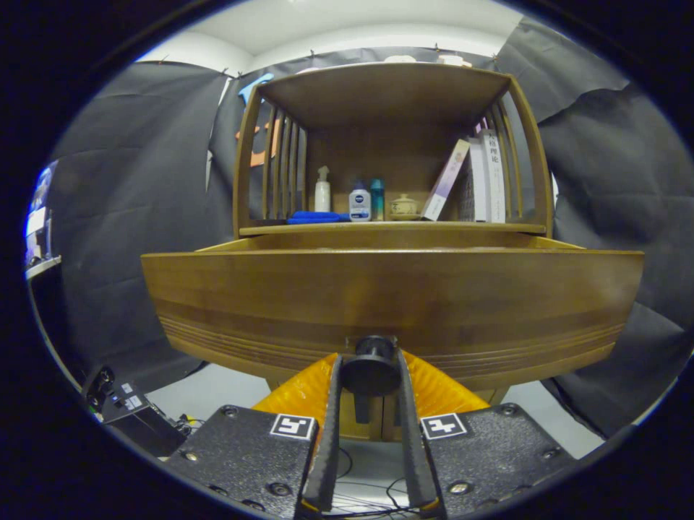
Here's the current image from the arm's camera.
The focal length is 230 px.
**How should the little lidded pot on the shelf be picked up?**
Gently, keeping it upright so the lid stays on

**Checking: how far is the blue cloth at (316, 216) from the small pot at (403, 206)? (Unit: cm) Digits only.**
22.5

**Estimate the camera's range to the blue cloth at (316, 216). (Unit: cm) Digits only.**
57.0

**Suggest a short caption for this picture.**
Gripper at a wooden cabinet drawer

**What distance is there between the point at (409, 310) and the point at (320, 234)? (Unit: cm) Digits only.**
25.0

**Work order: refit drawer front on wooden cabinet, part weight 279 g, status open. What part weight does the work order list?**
The work order lists a part weight of 279 g.

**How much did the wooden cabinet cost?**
I can't tell the cabinet's price from the photo.

